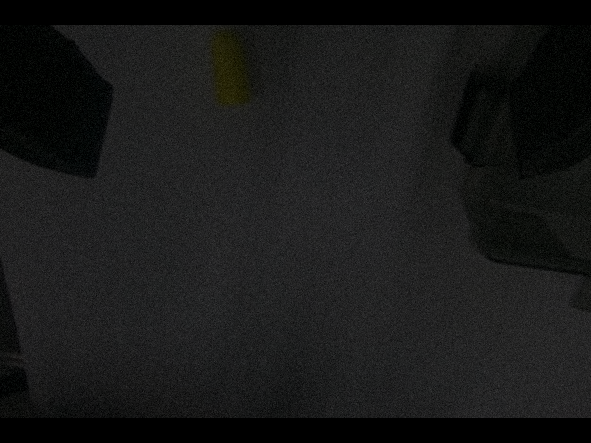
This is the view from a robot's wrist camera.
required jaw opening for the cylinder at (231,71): 1.1 centimeters
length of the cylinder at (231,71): 2.4 centimeters
